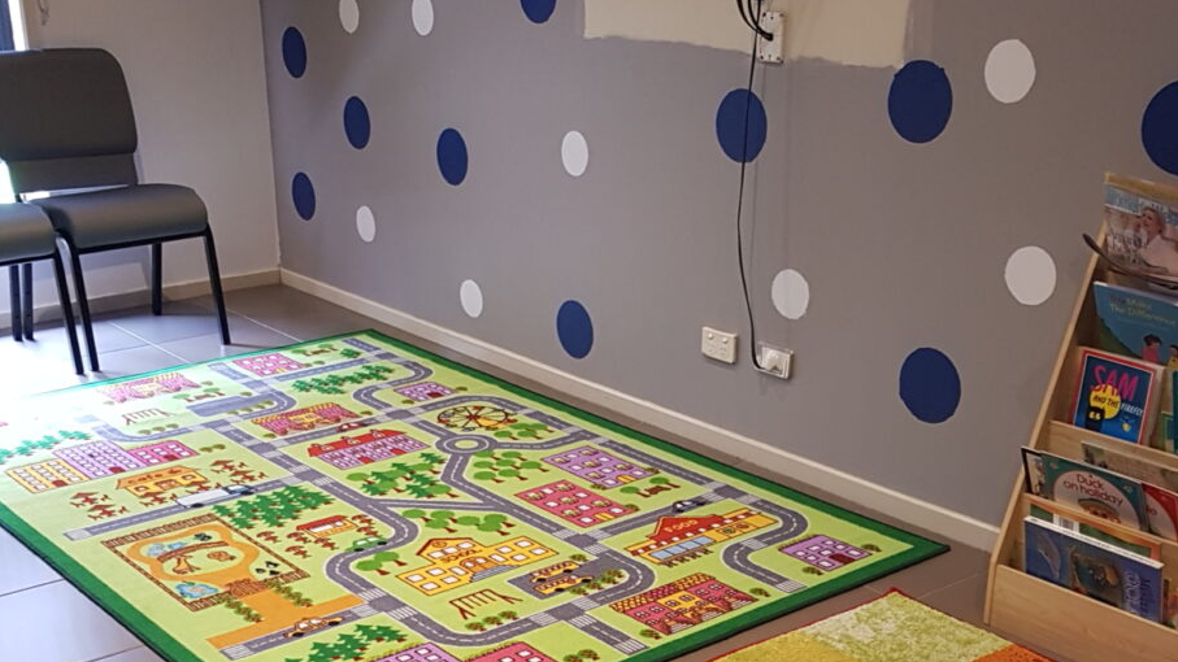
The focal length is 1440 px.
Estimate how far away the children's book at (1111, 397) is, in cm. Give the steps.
Edges: (1076, 387), (1159, 409)
Real size ≈ 17.9 cm
Size in pixels = sqrt((1159 - 1076)^2 + (409 - 387)^2) = 86 px
Distance = focal length * real size / size in pixels = 1440 * 17.9 / 86 = 299.7 cm
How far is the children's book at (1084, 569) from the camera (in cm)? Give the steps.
Edges: (1022, 540), (1165, 595)
Real size ≈ 32.5 cm
Size in pixels = sqrt((1165 - 1022)^2 + (595 - 540)^2) = 153 px
Distance = focal length * real size / size in pixels = 1440 * 32.5 / 153 = 305.9 cm
